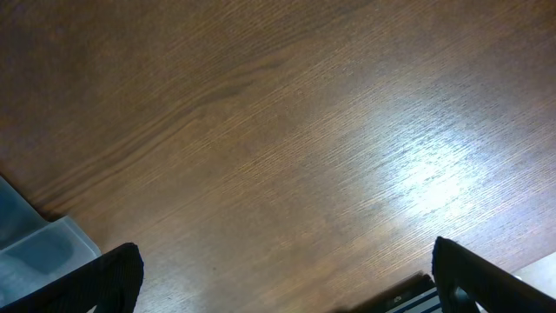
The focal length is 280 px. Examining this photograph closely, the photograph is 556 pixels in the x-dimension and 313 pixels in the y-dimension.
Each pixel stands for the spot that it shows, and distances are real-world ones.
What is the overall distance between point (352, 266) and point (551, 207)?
24.9cm

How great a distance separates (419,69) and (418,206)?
15.7 centimetres

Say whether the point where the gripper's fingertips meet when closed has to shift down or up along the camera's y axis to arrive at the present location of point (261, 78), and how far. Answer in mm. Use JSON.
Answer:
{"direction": "up", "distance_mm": 113}

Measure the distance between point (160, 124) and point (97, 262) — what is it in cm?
24.0

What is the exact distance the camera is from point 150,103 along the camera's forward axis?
291 millimetres

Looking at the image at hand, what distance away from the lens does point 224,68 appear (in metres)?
0.284

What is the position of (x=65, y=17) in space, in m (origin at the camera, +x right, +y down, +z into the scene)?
(-0.201, -0.132, 0.267)

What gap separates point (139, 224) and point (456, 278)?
0.329m

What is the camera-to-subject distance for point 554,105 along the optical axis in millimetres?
304

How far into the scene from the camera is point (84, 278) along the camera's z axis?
6.9 centimetres

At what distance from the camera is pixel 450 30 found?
280 millimetres

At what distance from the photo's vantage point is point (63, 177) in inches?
12.20

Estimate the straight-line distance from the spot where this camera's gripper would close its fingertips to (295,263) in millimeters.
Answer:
273

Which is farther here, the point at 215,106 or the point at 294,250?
the point at 294,250

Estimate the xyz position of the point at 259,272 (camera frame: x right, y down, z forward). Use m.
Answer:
(-0.020, 0.146, 0.351)

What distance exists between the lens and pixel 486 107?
0.302 meters

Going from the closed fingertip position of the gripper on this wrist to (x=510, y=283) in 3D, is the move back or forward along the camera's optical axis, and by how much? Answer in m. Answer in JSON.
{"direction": "back", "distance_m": 0.030}

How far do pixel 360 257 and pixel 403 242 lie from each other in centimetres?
5.5

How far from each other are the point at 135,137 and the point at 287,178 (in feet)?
0.555

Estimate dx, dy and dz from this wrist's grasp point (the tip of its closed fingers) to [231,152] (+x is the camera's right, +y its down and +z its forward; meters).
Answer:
(-0.048, -0.038, 0.213)

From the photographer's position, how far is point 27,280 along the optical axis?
11.08 inches

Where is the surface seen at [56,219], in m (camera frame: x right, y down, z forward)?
(-0.253, 0.074, 0.323)

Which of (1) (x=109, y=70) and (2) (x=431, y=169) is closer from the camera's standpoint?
(1) (x=109, y=70)

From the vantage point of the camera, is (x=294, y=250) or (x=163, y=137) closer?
(x=163, y=137)

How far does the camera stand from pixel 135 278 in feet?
0.301
